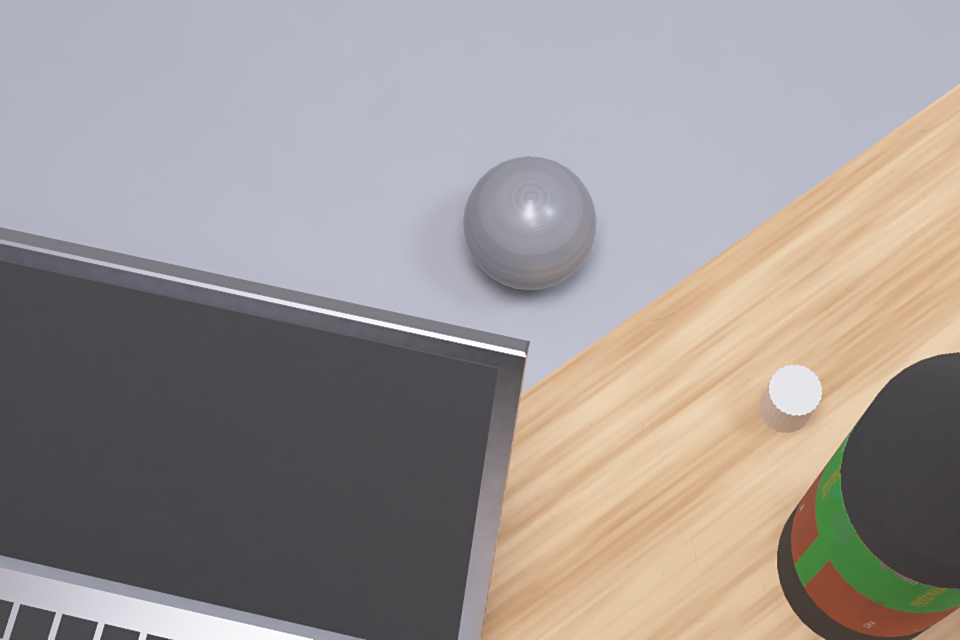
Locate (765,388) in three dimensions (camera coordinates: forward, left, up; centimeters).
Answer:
(80.0, -13.0, -3.1)

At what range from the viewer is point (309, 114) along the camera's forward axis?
84.7 cm

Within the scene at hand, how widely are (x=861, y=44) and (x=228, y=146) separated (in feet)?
1.020

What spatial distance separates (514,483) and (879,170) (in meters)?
0.231

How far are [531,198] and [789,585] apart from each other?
200 mm

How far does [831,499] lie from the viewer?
0.648 meters

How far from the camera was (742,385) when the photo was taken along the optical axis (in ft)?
2.628

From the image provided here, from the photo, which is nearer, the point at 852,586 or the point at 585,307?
the point at 852,586

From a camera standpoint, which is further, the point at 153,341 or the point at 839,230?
the point at 839,230

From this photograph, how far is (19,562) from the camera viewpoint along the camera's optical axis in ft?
2.489

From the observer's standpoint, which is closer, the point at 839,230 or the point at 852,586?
the point at 852,586

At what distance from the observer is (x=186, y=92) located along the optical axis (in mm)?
852

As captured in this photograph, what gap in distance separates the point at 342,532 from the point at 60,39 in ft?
1.031

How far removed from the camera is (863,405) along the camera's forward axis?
797mm

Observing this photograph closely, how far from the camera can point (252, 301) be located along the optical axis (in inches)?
24.38

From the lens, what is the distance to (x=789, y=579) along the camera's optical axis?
751mm

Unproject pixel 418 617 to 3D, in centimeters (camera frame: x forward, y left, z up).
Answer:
(72.6, 2.5, -12.3)
